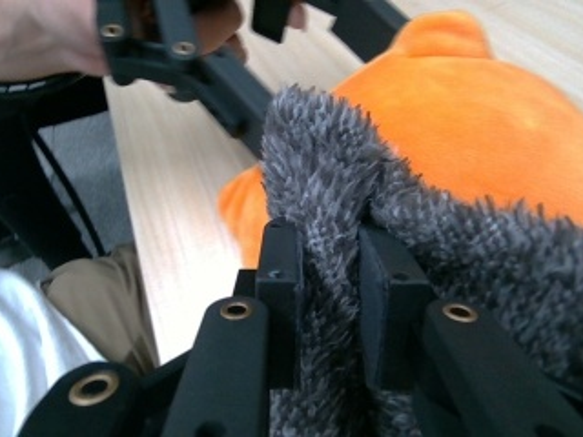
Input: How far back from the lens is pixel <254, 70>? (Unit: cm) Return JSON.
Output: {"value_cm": 34.2}
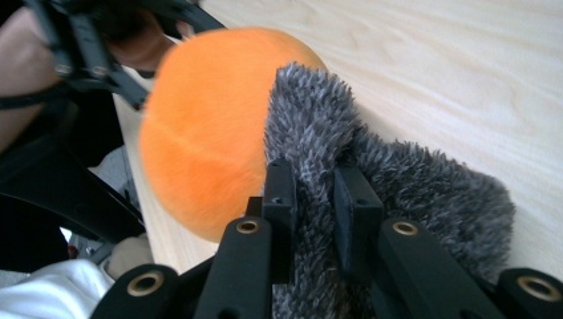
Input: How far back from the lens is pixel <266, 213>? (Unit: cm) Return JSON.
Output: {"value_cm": 7.1}
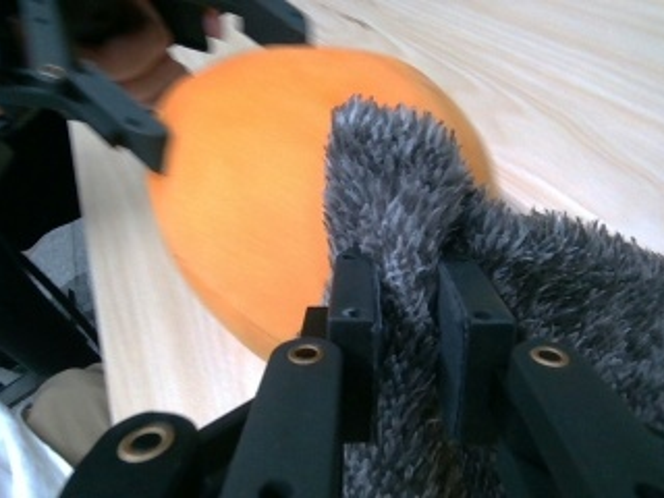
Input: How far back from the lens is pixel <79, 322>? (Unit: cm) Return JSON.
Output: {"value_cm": 49.8}
